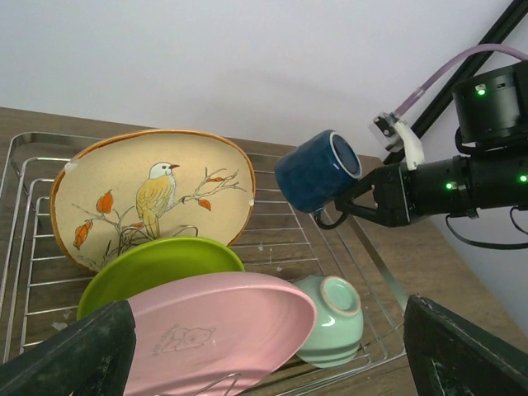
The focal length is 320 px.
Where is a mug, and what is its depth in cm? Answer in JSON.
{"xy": [318, 169], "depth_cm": 39.0}
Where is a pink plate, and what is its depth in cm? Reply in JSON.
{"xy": [214, 330], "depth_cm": 25.7}
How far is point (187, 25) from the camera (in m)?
0.495
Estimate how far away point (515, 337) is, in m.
0.594
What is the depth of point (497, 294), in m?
0.705
